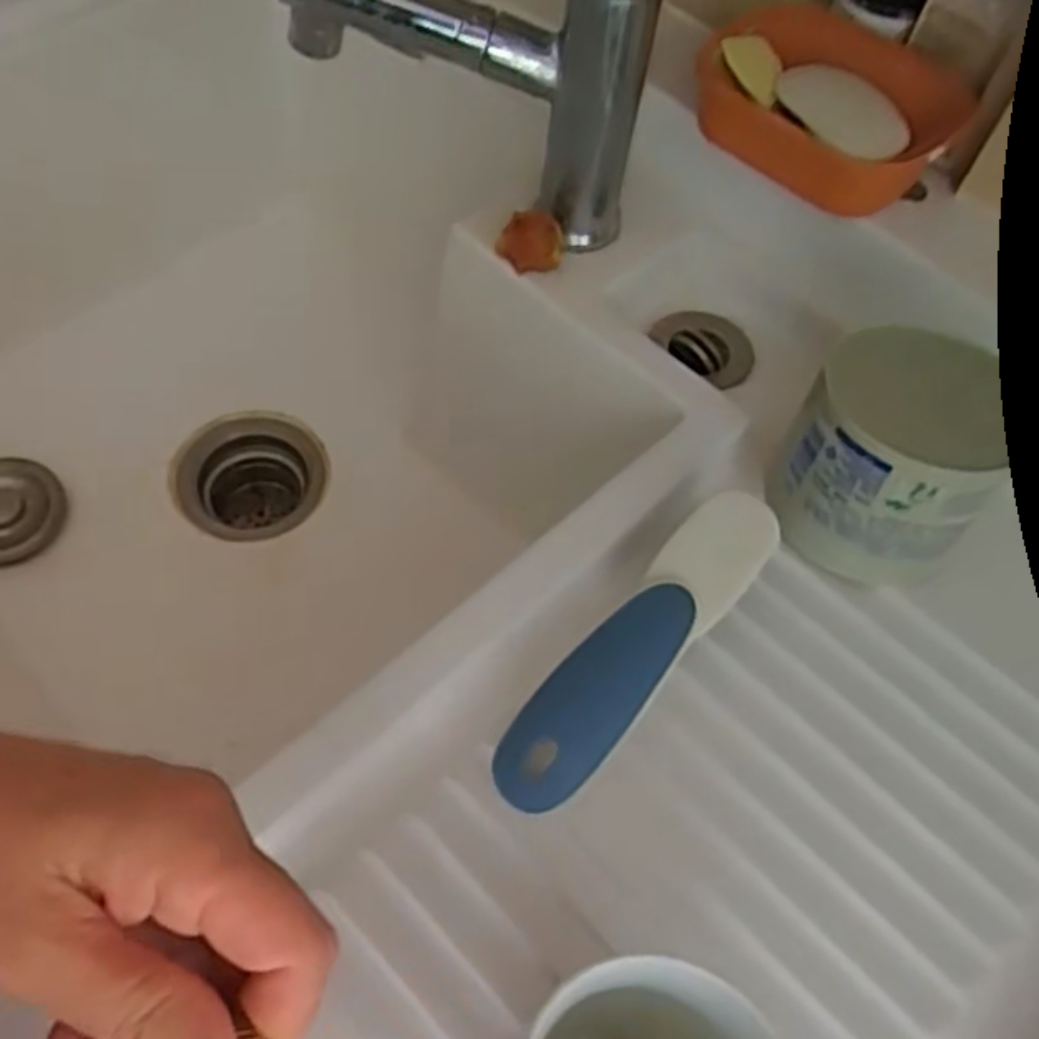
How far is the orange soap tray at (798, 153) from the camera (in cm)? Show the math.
Edge pixels: (705, 42), (926, 169)
Real size parallel to the image plane: about 13.5 cm
Apparent size = sqrt((926 - 705)^2 + (169 - 42)^2) = 255 px
Focal length: about 960 px
Depth = focal length * real size / apparent size = 960 * 13.5 / 255 = 50.8 cm
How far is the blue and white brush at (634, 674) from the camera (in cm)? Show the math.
Edge pixels: (759, 500), (506, 803)
Real size parallel to the image plane: about 16.8 cm
Apparent size = sqrt((759 - 506)^2 + (803 - 500)^2) = 395 px
Depth = focal length * real size / apparent size = 960 * 16.8 / 395 = 40.8 cm
